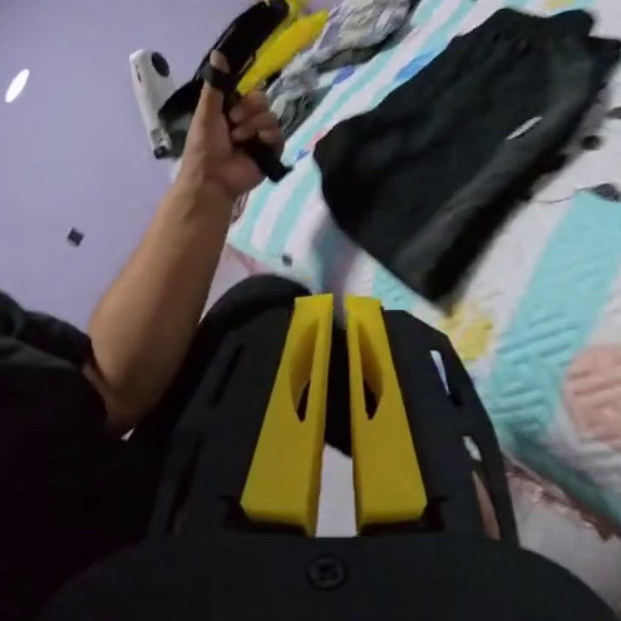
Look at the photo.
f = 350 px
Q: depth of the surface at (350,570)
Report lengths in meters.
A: Depth: 0.046 meters.
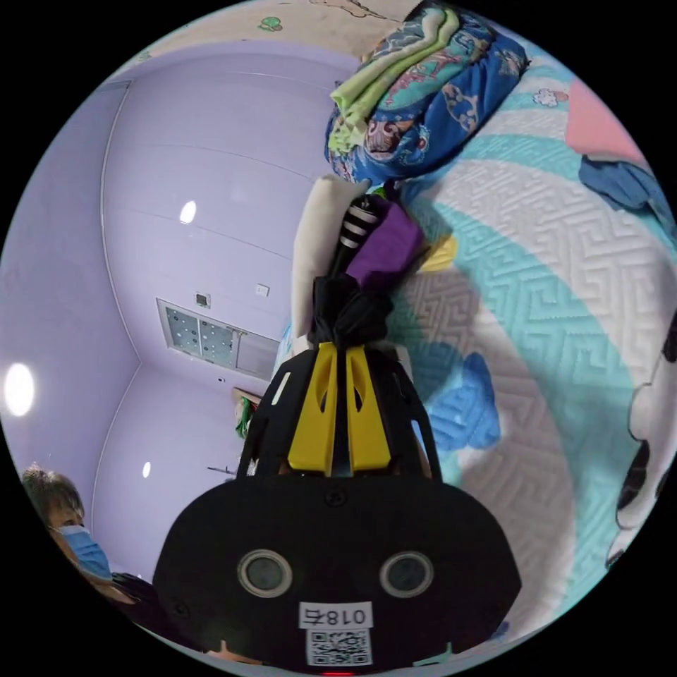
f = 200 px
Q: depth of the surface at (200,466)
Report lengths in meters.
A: Depth: 2.036 meters.
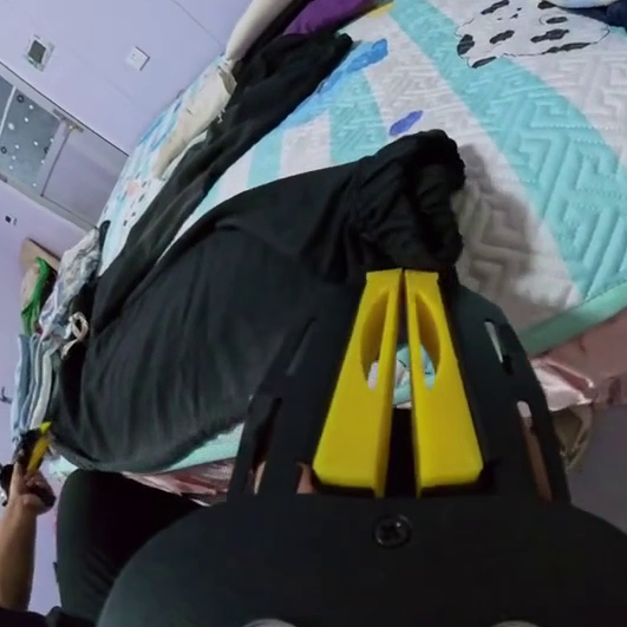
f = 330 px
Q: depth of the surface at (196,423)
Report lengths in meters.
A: Depth: 0.337 meters.
